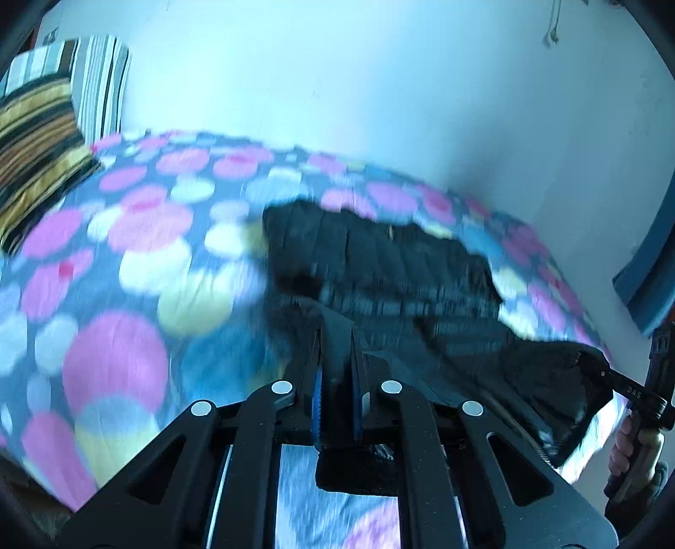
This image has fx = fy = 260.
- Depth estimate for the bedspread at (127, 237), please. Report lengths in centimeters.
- roughly 33.1 cm
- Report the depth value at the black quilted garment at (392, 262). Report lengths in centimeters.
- roughly 42.2 cm
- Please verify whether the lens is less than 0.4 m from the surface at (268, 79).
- no
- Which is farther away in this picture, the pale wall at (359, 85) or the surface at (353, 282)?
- the pale wall at (359, 85)
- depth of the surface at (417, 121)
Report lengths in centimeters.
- roughly 75.6 cm
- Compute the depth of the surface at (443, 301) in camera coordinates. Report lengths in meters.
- roughly 0.387 m
